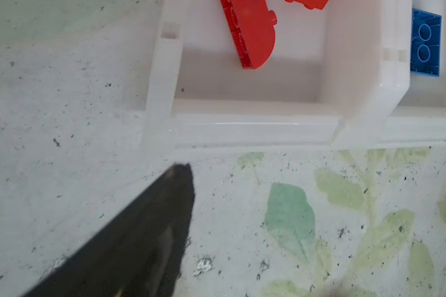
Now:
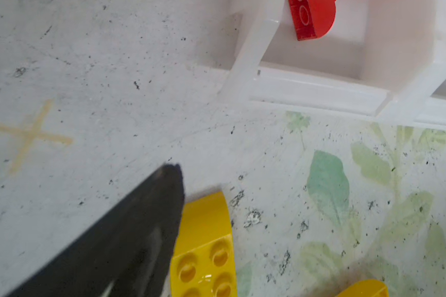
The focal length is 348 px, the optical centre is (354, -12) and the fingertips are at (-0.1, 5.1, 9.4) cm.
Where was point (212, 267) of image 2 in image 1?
out of view
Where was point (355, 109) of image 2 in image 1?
[305, 140]
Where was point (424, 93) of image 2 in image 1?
[381, 115]
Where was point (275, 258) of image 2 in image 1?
out of view
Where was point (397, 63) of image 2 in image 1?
[349, 85]
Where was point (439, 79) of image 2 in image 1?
[393, 100]
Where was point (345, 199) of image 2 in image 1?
[310, 231]
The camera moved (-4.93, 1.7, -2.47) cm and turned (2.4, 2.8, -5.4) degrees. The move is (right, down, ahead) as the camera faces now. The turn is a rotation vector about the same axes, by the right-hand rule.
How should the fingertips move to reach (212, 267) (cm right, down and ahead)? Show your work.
Match in image 1: out of view, so can't triangulate
Depth: about 18.6 cm
Right of the camera: about -7.6 cm
Down from the camera: about 14.0 cm
From the fingertips = (right, down, depth) - fingertips = (-7.6, 14.0, 18.6) - (-0.1, 5.1, 9.4) = (-7.5, 8.9, 9.2) cm
If I closed now, would that point be between the fingertips? no
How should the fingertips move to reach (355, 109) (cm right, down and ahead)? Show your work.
Match in image 1: (305, 140)
Lens distortion: small
With the camera's turn undone = (305, 140) rotated by (-2.4, -2.8, 5.4) degrees = (271, 153)
Shift in x = 271 - 355 = -84 px
Pixels from centre = 271 - 354 = -83 px
Depth = (focal length * move right - pixels from centre * move ahead) / shift = (348 * (-4.93) - (-83) * (-2.47)) / (-84) = (-1715.64 - 205.01) / (-84) = -1920.65 / (-84) = 22.9 cm
Right of the camera: about 0.0 cm
Down from the camera: about 7.5 cm
From the fingertips = (right, down, depth) - fingertips = (0.0, 7.5, 22.9) - (-0.1, 5.1, 9.4) = (0.1, 2.4, 13.5) cm
If I closed now, would that point be between the fingertips? no
